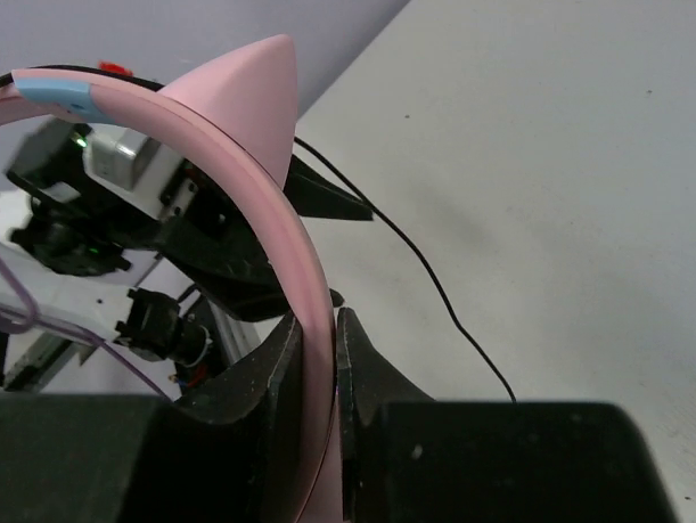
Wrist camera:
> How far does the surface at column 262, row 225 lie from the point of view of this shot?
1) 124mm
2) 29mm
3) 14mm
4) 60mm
1) 124mm
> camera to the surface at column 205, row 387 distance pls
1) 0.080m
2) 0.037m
1) 0.080m
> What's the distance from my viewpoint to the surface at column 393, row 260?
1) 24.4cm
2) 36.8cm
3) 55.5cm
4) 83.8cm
3) 55.5cm
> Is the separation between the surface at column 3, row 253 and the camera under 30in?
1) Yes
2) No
1) Yes
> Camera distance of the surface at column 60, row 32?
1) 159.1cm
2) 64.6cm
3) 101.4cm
2) 64.6cm
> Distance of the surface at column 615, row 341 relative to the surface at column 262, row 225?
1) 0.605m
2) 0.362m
2) 0.362m
